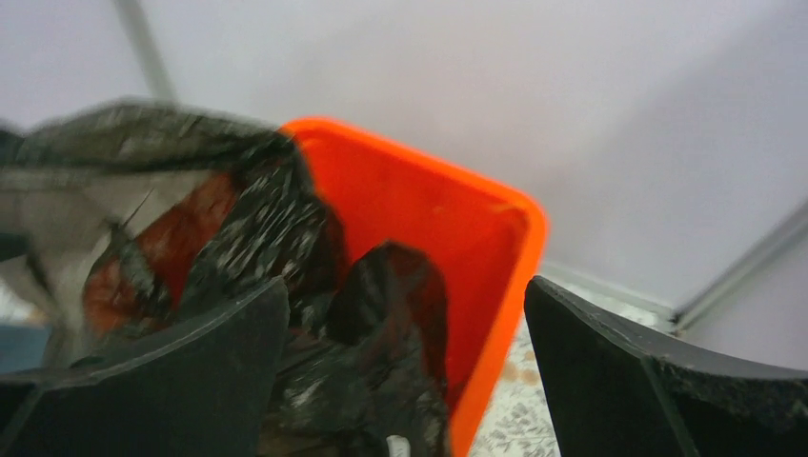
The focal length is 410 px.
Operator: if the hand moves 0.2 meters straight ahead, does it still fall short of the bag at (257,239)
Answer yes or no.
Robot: no
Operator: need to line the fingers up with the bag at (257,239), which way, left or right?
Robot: left
